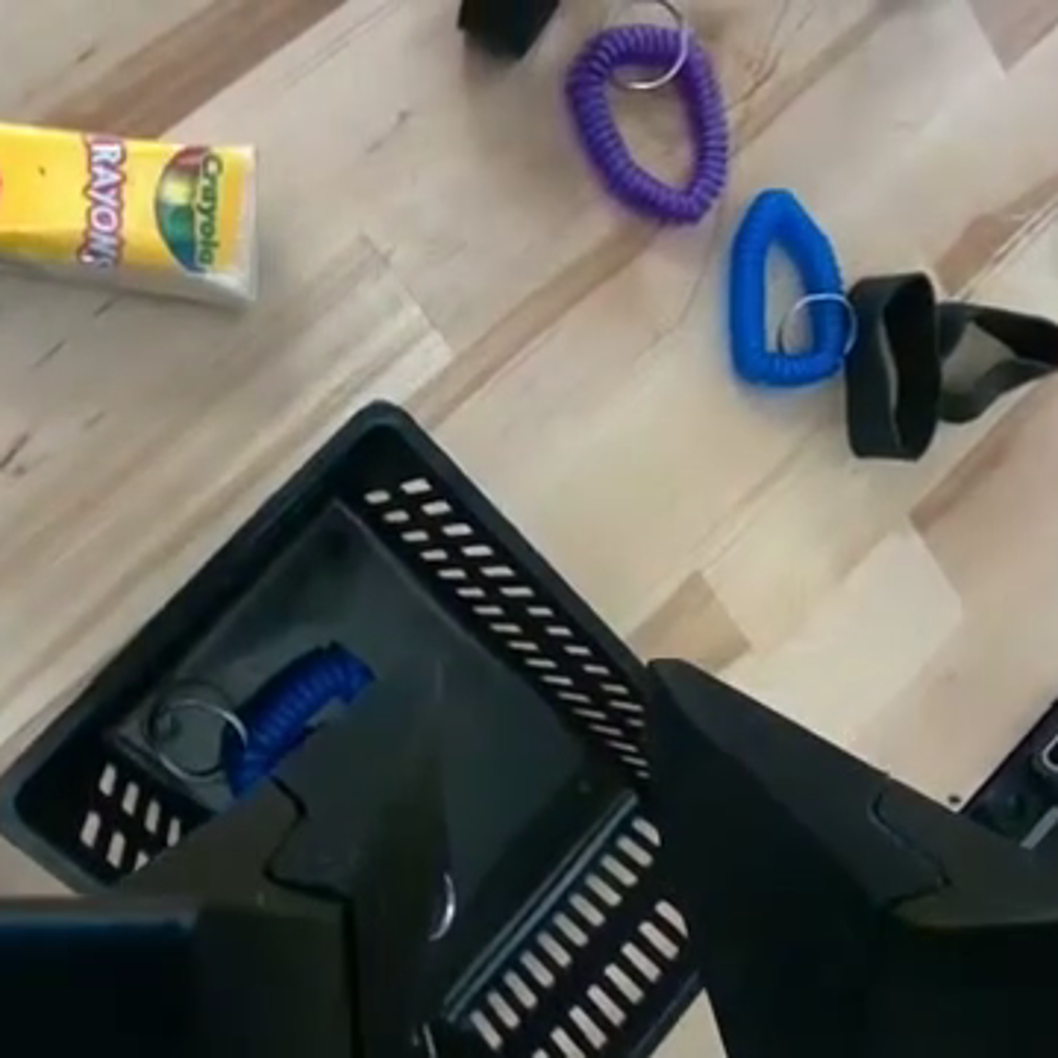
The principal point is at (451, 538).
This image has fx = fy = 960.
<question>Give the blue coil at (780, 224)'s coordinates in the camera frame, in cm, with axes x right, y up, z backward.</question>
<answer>[9.8, 9.3, -28.2]</answer>
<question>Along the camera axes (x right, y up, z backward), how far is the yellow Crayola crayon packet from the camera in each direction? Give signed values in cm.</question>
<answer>[-7.2, 7.2, -20.8]</answer>
